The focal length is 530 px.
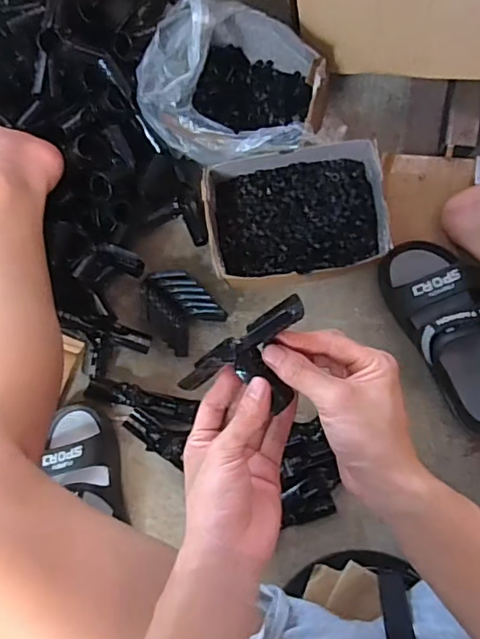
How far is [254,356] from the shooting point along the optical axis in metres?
0.398

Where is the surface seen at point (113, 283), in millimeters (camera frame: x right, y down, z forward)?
(-180, -51, 747)

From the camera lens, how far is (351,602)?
1.847ft

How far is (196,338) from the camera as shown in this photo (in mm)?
725

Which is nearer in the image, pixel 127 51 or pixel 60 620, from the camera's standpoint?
pixel 60 620

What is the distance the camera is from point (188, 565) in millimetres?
356

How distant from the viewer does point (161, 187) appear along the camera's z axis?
0.699 metres

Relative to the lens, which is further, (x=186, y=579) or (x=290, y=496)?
(x=290, y=496)

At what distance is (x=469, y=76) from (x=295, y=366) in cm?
48.0

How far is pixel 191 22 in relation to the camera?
25.06 inches

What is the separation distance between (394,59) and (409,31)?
0.118ft

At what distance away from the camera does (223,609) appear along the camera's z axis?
0.353 metres

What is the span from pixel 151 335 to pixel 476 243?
418 mm

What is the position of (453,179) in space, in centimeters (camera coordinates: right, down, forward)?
(27.7, -18.2, 70.3)

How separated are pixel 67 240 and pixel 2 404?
0.795 feet

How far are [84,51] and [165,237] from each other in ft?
0.818

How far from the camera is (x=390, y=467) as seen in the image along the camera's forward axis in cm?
35.1

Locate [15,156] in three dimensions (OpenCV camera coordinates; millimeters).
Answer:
(-261, -190, 610)

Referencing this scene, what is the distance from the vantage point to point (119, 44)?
65.9 cm

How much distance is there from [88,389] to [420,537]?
1.639 ft

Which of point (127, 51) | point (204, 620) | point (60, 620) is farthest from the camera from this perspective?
point (127, 51)

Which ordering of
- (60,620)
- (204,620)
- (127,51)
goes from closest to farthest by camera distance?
(204,620) → (60,620) → (127,51)

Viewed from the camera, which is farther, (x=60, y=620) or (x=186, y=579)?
(x=60, y=620)
